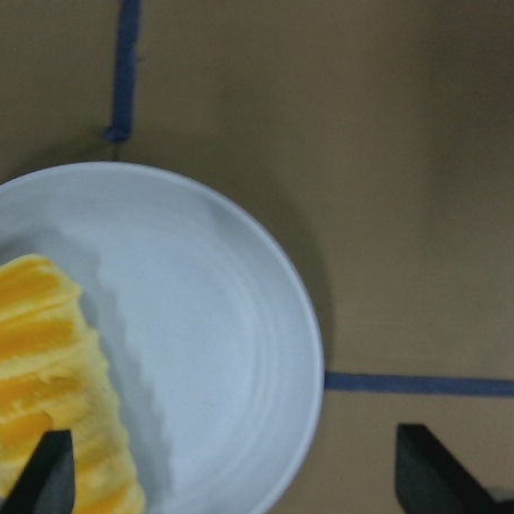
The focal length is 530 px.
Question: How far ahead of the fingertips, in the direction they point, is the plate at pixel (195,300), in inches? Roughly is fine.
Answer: 4 in ahead.

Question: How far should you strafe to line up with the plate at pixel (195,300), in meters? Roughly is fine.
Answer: Estimate: 0.01 m to the left.

